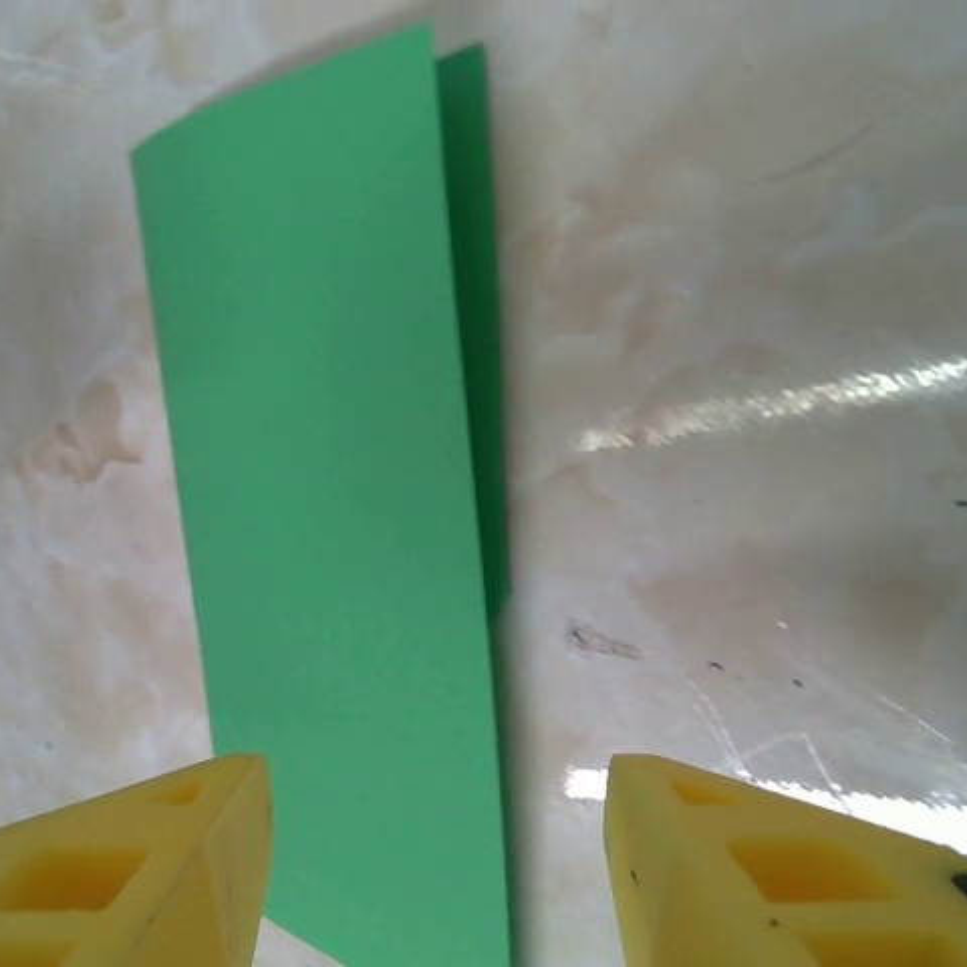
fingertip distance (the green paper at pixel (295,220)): 4.7 inches.
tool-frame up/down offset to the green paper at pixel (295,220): 2.0 inches up.
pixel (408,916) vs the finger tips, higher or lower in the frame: Lower.
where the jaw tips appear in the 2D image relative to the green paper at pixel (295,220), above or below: Below.
